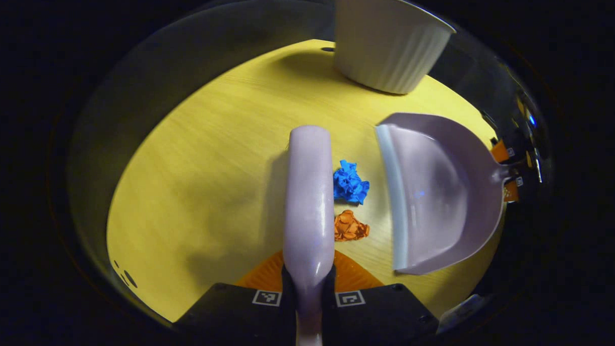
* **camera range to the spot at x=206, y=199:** 15.6 centimeters.
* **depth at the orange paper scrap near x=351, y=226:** 13.8 centimeters.
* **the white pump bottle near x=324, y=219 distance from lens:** Not in the image.
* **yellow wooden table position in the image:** x=196, y=186
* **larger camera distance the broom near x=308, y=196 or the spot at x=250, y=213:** The spot at x=250, y=213.
